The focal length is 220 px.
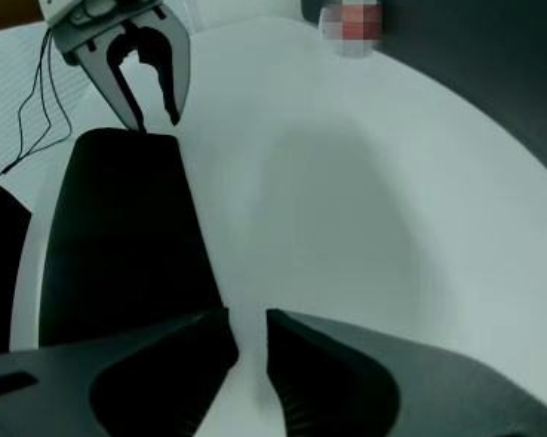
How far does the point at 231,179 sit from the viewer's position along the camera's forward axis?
0.197m

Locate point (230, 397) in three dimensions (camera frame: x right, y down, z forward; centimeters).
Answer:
(-2.2, 10.4, 10.9)

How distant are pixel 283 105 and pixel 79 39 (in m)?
0.226

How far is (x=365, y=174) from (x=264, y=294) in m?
0.131

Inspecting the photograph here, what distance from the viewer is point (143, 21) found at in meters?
0.134

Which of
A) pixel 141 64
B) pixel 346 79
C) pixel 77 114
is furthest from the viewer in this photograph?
pixel 141 64

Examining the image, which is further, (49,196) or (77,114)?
(77,114)

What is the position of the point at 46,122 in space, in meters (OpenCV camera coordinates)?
(-0.823, -0.345, 0.531)

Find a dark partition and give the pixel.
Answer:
[512,6]

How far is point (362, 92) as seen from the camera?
0.851 feet

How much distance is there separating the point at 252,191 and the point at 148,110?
0.246m

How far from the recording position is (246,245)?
16.2cm

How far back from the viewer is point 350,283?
14.2 cm

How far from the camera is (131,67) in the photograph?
0.441 metres

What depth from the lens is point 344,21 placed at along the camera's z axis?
26.7cm

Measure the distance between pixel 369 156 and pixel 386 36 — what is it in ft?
0.933

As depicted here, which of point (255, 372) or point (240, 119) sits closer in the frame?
point (255, 372)

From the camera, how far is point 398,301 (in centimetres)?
13.3
